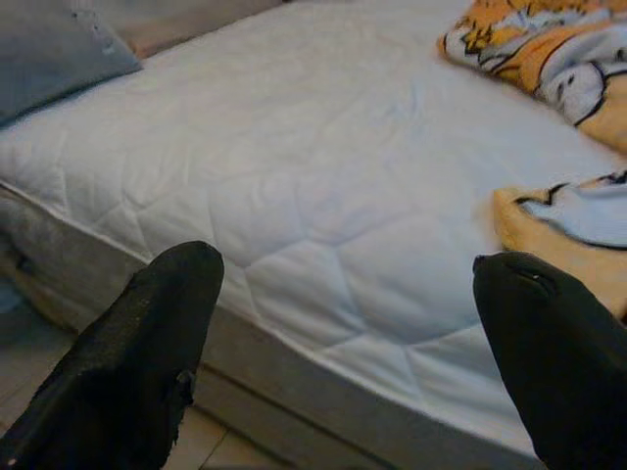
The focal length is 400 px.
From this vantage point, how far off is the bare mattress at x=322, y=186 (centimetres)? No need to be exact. 45 cm
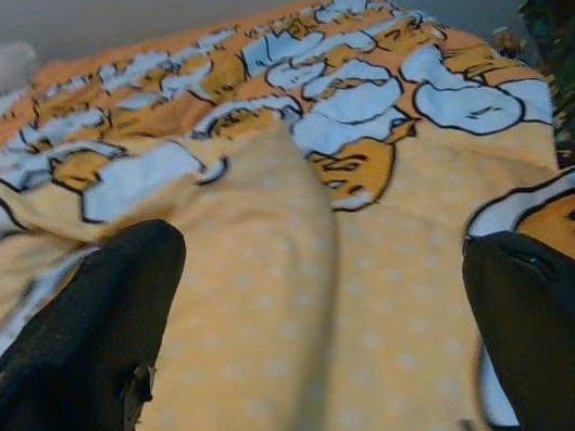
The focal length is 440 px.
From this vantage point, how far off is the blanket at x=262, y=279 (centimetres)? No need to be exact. 31 cm
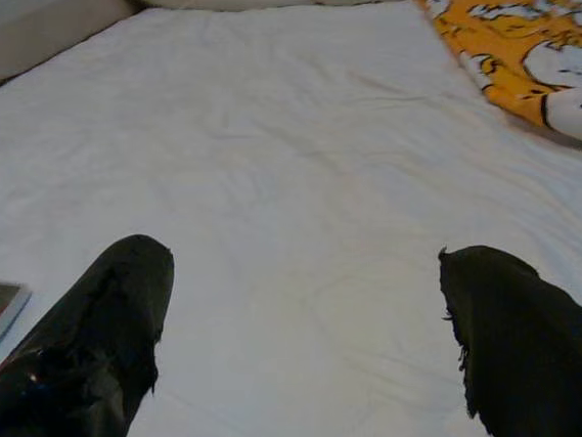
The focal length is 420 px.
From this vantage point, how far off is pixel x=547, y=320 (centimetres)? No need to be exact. 7 cm
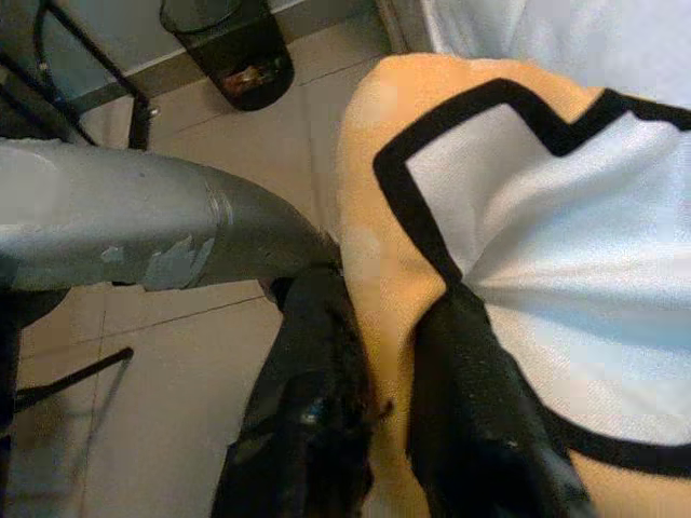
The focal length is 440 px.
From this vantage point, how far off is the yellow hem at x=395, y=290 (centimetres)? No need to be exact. 7 cm
